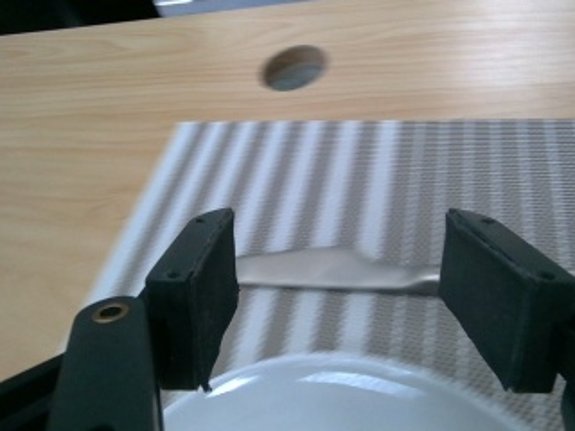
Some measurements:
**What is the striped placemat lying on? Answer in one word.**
Table

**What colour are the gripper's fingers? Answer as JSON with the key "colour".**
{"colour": "black"}

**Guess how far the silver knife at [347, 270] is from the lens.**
About 17.5 cm.

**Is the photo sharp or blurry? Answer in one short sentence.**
The photo is rather blurry, especially toward the background.

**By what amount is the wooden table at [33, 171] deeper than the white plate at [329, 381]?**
About 14.5 cm.

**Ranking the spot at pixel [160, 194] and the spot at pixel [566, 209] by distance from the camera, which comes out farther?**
The spot at pixel [160, 194].

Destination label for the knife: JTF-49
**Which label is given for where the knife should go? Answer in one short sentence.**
The knife should go to JTF-49.

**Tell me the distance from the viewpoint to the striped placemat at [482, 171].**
About 18.4 cm.

